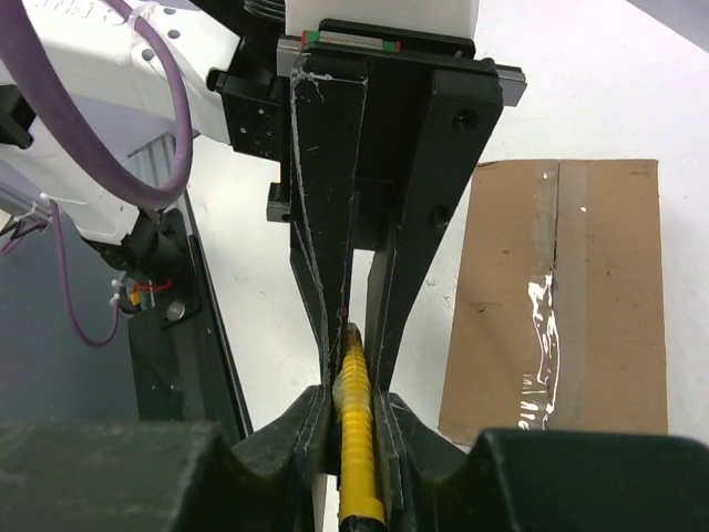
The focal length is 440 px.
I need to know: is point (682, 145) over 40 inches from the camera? No.
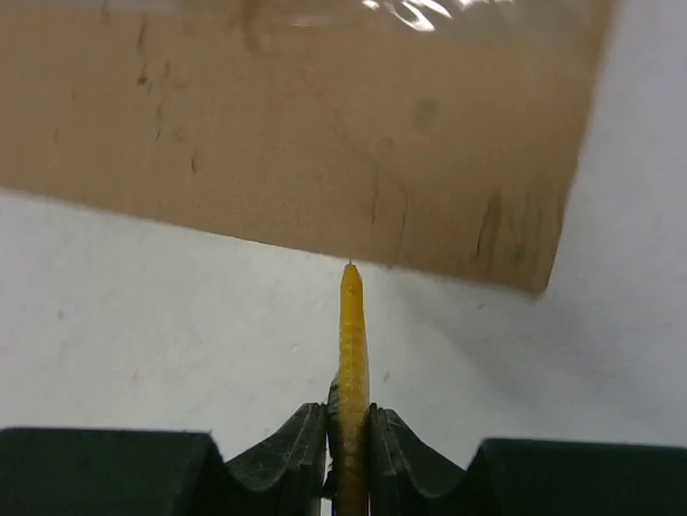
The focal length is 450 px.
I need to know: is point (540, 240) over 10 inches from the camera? No.
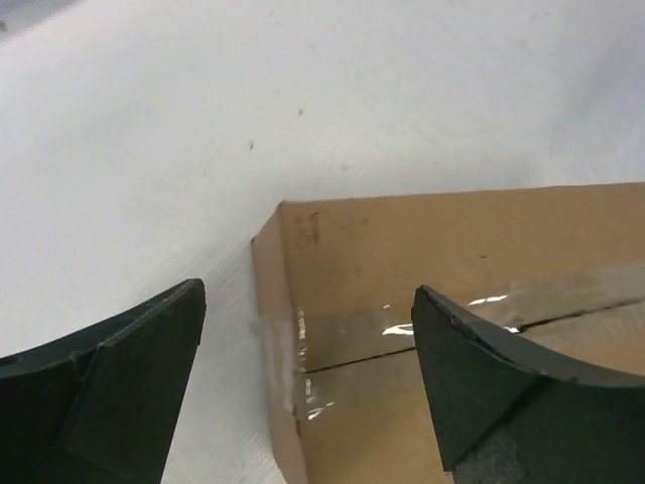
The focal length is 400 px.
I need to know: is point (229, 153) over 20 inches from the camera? No.
